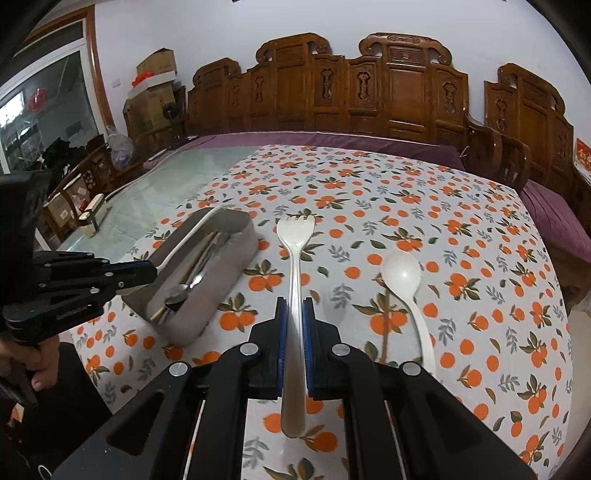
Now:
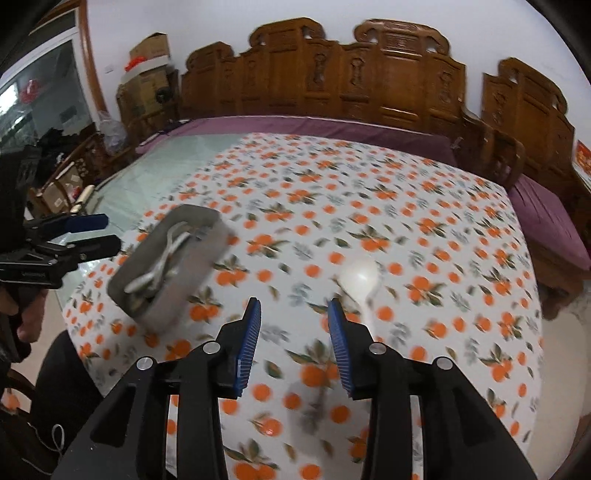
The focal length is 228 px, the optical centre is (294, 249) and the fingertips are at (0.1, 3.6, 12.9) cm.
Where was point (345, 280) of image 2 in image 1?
[387, 279]
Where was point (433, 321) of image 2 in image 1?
[474, 314]
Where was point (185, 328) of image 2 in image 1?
[215, 338]
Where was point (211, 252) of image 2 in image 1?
[240, 257]
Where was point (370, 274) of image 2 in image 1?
[410, 273]
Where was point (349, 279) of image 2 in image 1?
[391, 279]
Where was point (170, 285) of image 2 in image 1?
[195, 292]
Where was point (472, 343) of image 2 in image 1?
[512, 333]
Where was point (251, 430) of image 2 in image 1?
[301, 446]
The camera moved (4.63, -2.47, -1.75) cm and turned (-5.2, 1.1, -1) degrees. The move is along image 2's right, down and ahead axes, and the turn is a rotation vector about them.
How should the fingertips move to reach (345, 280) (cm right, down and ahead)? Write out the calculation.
Same point in image 1: (387, 279)
Lens distortion: too large to triangulate
Depth by eye ≈ 27.9 cm
Right of the camera ≈ 6.4 cm
Down from the camera ≈ 3.9 cm
From the fingertips = (right, down, depth) - fingertips = (6.4, 3.9, 27.9) - (0.1, 3.6, 12.9) = (6.3, 0.3, 15.0) cm
Between the fingers? no
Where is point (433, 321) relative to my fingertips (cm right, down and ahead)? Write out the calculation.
Same point in image 1: (474, 314)
Lens distortion: too large to triangulate
Depth by eye ≈ 24.2 cm
Right of the camera ≈ 17.8 cm
Down from the camera ≈ 9.2 cm
From the fingertips = (right, down, depth) - fingertips = (17.8, 9.2, 24.2) - (0.1, 3.6, 12.9) = (17.7, 5.6, 11.3) cm
Between the fingers? no
